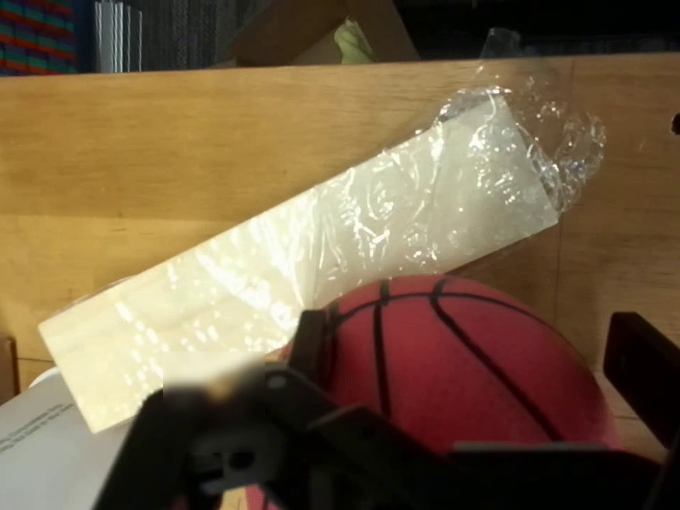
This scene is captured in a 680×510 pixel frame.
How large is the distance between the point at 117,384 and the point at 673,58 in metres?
0.25

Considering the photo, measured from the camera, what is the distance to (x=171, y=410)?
10.5cm

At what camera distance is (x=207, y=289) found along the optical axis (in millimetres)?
216

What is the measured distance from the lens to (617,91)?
0.19 m

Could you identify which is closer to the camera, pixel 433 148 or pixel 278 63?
pixel 433 148

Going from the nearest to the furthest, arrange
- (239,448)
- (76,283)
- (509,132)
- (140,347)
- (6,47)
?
1. (239,448)
2. (509,132)
3. (140,347)
4. (76,283)
5. (6,47)

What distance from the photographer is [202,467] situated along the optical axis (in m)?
0.10

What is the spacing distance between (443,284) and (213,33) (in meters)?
1.28

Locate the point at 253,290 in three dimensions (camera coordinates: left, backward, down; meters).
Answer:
(0.035, -0.213, 0.015)

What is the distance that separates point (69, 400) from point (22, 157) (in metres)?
0.12

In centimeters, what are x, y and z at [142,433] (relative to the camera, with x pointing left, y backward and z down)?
(3.7, -9.9, 3.3)

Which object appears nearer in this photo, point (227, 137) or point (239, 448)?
point (239, 448)

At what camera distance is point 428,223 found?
0.20 m

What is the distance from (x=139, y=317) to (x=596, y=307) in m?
0.19

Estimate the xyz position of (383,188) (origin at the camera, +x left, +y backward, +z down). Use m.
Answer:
(-0.017, -0.203, -0.026)

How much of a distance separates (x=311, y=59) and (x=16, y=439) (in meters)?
1.12

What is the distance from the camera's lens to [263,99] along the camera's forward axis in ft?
0.75

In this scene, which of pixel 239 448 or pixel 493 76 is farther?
pixel 493 76

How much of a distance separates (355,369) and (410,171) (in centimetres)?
9.1

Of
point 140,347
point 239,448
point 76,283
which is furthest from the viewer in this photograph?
point 76,283

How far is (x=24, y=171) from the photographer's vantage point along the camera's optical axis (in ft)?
0.88

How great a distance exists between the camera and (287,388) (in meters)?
0.11

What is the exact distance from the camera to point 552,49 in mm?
1074
